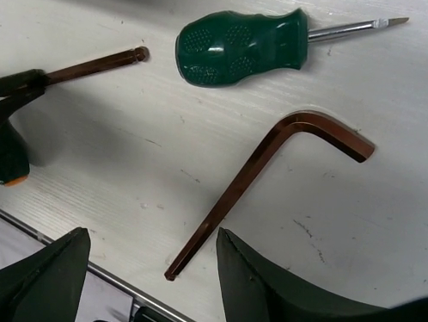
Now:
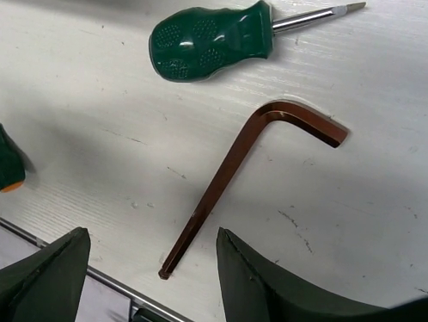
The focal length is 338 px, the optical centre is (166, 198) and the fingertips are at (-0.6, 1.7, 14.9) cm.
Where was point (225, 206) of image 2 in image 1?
[239, 213]
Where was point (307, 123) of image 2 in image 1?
[333, 136]
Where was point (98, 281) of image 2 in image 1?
[100, 278]
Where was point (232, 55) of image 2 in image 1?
[263, 64]
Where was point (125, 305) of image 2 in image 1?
[126, 302]
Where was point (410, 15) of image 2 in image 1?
out of view
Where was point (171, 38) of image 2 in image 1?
[201, 42]
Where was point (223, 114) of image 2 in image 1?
[245, 120]
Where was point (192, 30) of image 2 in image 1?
[224, 36]
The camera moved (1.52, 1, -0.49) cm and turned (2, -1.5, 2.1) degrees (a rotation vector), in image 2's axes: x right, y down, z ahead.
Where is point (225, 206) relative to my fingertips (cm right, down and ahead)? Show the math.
Match in image 1: (239, 213)
Lens distortion: small
With the camera's turn undone = (239, 213) rotated by (-2, 1.5, -2.1) degrees = (249, 222)
Shift in x = 249 − 225 = 24 px
Pixels from centre = 249 − 166 = 83 px
Depth = (focal length × move right − pixels from centre × move ahead) ÷ shift = (338 × 1.52 − 83 × (-0.49)) ÷ 24 = (513.76 − (-40.67)) ÷ 24 = 554.43 ÷ 24 = 23.1 cm
Right of the camera = (x − centre x) × depth ÷ focal length = (225 − 166) × 23.1 ÷ 338 = 4.0 cm
Down from the camera = (y − centre y) × depth ÷ focal length = (206 − 198) × 23.1 ÷ 338 = 0.5 cm
Offset = (right, down, depth) − fingertips = (4.0, 0.5, 23.1) − (-0.6, 1.7, 14.9) = (4.6, -1.2, 8.2) cm
Would closing now pinch that exact spot? no
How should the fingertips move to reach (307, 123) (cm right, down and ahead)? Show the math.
Match in image 1: (333, 136)
Lens distortion: small
With the camera's turn undone = (333, 136) rotated by (-2, 1.5, -2.1) degrees = (341, 141)
Shift in x = 341 − 307 = 34 px
Pixels from centre = 341 − 166 = 175 px
Depth = (focal length × move right − pixels from centre × move ahead) ÷ shift = (338 × 1.52 − 175 × (-0.49)) ÷ 34 = (513.76 − (-85.75)) ÷ 34 = 599.51 ÷ 34 = 17.6 cm
Right of the camera = (x − centre x) × depth ÷ focal length = (307 − 166) × 17.6 ÷ 338 = 7.3 cm
Down from the camera = (y − centre y) × depth ÷ focal length = (123 − 198) × 17.6 ÷ 338 = -3.9 cm
Offset = (right, down, depth) − fingertips = (7.3, -3.9, 17.6) − (-0.6, 1.7, 14.9) = (7.9, -5.6, 2.7) cm
Would closing now pinch that exact spot? no
